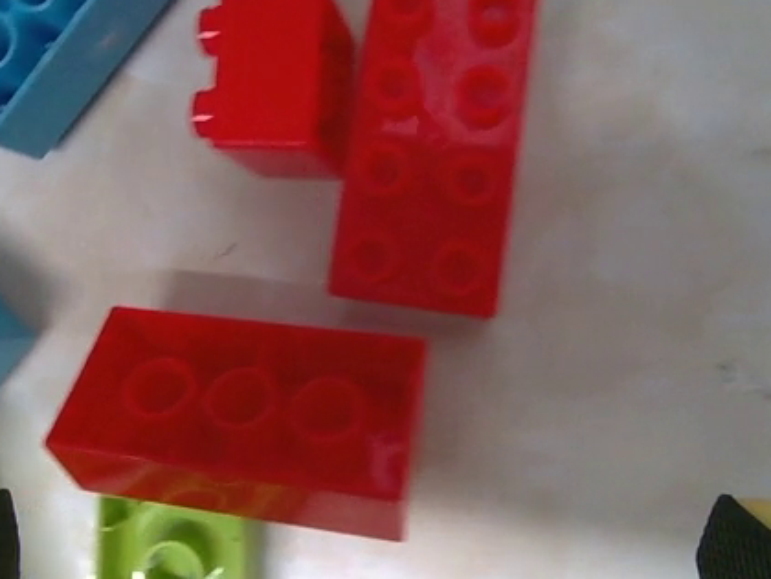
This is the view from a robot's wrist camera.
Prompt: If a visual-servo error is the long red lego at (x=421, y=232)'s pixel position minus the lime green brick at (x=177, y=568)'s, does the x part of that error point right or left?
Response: right

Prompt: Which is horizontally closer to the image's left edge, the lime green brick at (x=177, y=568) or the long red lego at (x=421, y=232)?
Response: the lime green brick

